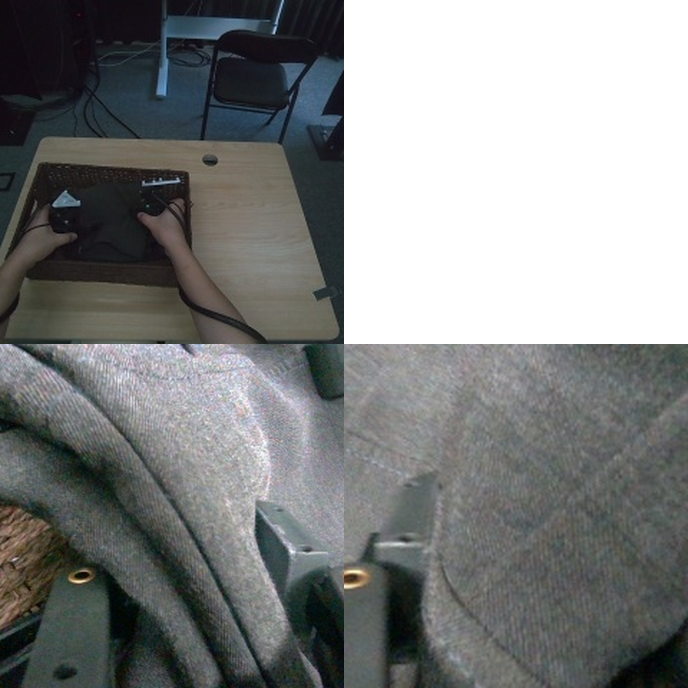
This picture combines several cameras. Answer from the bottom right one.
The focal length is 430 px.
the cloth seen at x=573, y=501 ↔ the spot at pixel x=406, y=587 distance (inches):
1.3
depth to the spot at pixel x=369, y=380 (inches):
4.9
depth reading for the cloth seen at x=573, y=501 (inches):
2.4
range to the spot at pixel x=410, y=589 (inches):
3.0
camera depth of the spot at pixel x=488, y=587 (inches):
2.4
